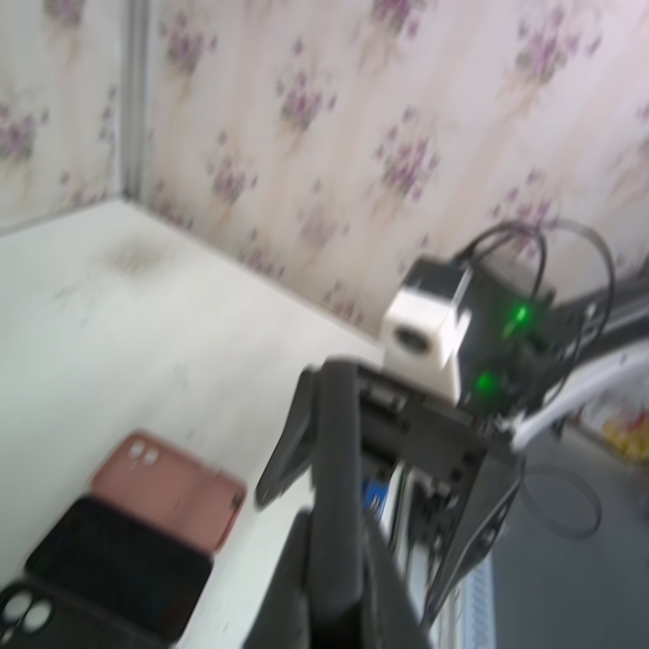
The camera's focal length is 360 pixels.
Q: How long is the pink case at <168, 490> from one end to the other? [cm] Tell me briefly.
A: Best guess, 15.4 cm.
